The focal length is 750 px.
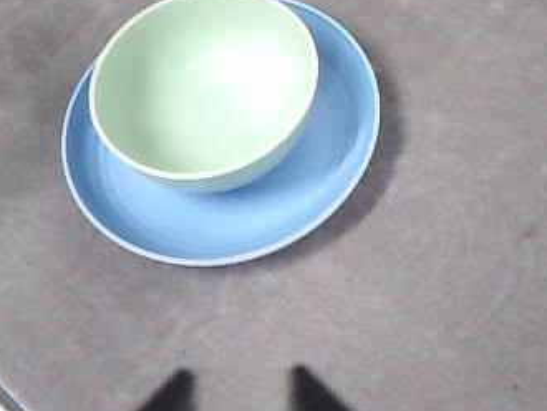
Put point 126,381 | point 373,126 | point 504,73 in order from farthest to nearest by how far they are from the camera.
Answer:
point 504,73 → point 373,126 → point 126,381

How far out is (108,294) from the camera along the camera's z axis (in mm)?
440

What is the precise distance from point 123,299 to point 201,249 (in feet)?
0.181

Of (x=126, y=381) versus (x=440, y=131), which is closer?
(x=126, y=381)

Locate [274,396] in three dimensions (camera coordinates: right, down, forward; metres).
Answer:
(0.000, 0.102, 0.398)

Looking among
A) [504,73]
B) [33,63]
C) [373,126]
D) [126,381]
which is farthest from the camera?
[33,63]

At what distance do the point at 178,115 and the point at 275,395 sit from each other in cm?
18.8

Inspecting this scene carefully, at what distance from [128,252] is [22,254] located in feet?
0.225

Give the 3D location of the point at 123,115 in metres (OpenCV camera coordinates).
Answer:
(-0.092, -0.056, 0.455)

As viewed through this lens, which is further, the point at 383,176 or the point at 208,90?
the point at 208,90

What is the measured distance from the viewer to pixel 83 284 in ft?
1.459

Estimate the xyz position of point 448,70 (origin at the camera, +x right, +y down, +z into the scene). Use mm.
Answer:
(111, -86, 482)

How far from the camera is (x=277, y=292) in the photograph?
0.426 metres

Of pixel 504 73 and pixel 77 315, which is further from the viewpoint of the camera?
pixel 504 73

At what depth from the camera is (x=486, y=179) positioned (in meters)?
0.442

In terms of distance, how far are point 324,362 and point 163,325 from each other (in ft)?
0.310

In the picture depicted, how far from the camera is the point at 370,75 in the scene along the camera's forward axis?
17.90 inches

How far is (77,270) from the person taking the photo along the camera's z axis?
1.475 ft

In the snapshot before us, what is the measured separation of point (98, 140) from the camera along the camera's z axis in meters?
0.478

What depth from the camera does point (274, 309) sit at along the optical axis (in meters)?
0.422

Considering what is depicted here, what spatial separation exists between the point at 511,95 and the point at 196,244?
213 mm

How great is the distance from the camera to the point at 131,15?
0.542 meters

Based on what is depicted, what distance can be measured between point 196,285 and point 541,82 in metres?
0.245
